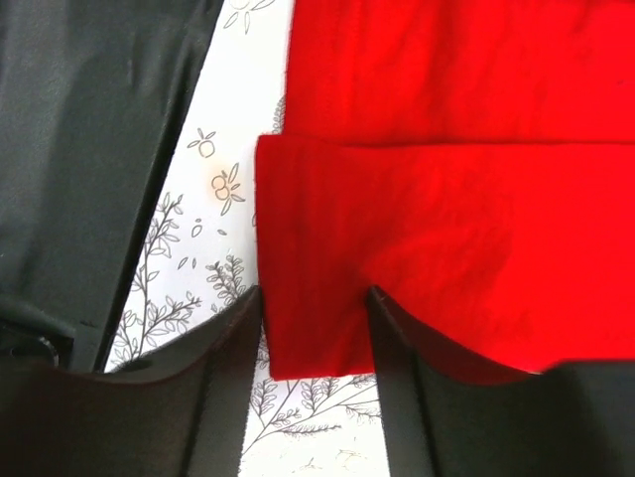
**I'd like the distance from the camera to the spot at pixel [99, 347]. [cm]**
around 15.9 centimeters

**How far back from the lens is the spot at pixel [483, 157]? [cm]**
around 13.9 centimeters

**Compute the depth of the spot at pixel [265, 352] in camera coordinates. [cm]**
around 15.9 centimeters

